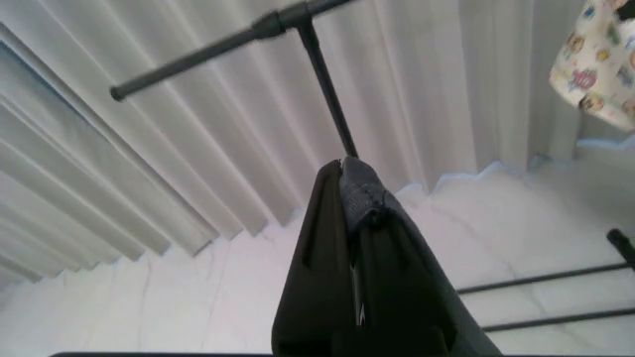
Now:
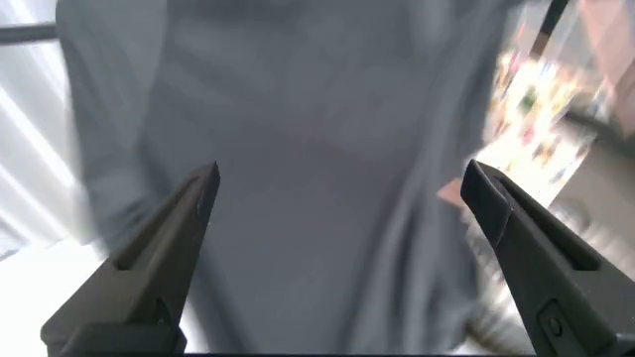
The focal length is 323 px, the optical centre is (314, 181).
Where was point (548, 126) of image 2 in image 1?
out of view
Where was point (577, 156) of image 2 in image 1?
out of view
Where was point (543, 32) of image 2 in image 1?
out of view
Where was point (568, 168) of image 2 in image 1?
out of view
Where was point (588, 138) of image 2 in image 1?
out of view
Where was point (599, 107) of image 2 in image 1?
out of view
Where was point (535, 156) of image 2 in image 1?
out of view
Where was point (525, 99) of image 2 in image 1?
out of view
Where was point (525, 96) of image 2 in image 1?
out of view
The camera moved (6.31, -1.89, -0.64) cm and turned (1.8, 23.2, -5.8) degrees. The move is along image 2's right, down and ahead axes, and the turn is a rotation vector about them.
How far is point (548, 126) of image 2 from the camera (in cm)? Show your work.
Same point in image 1: out of view, so can't triangulate
Depth: about 63.2 cm
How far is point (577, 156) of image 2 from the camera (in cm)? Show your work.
Same point in image 1: out of view, so can't triangulate
Depth: about 63.6 cm
